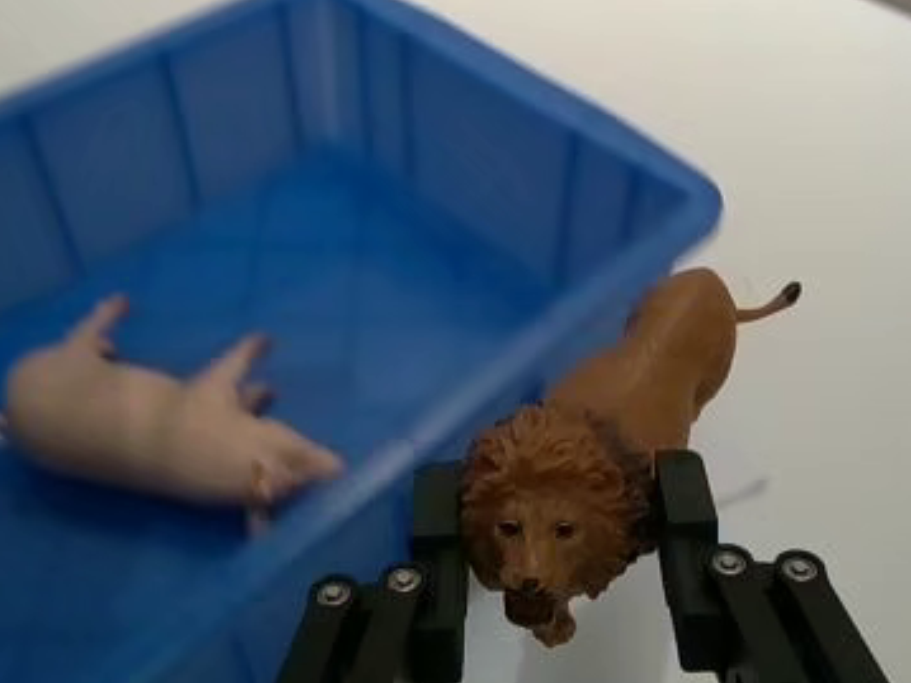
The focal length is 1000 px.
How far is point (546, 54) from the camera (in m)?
0.45
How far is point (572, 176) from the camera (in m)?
0.31
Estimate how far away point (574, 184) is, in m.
0.31
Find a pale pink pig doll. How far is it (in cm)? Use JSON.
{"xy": [87, 415], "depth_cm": 26.2}
